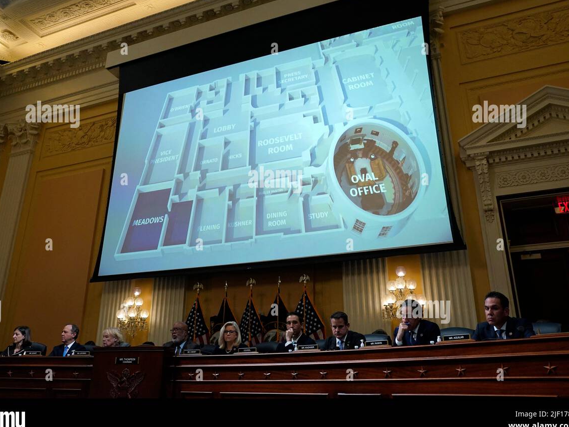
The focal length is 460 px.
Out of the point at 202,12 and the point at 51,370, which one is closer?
the point at 51,370

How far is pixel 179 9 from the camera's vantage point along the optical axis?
8038mm

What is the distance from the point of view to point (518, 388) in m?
2.48

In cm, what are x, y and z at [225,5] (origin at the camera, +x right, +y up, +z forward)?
(-101, 356, 771)

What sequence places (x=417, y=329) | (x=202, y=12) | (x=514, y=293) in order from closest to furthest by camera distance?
(x=417, y=329), (x=514, y=293), (x=202, y=12)

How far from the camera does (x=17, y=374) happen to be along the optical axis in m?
4.32

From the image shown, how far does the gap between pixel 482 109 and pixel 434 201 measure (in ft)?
5.34

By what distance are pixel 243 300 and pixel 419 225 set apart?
2.58m

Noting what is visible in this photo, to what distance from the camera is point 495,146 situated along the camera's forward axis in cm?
546

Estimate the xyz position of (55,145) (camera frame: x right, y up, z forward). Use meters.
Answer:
(-4.48, 1.32, 8.77)

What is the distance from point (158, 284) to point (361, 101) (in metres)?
3.88

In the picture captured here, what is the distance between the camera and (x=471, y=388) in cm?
263

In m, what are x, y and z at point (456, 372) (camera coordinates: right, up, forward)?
(1.01, -0.93, 2.71)

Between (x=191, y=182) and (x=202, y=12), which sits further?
(x=202, y=12)

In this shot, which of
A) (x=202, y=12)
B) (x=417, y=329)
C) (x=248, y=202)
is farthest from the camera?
(x=202, y=12)

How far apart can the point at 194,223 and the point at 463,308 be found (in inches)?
140

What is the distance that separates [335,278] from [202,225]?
192cm

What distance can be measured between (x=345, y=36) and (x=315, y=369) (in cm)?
475

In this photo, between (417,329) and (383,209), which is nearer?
(417,329)

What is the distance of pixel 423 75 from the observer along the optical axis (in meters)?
5.65

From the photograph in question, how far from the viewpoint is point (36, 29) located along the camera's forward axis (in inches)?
355

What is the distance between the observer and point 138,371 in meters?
3.71

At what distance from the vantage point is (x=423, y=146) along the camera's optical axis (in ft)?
17.6
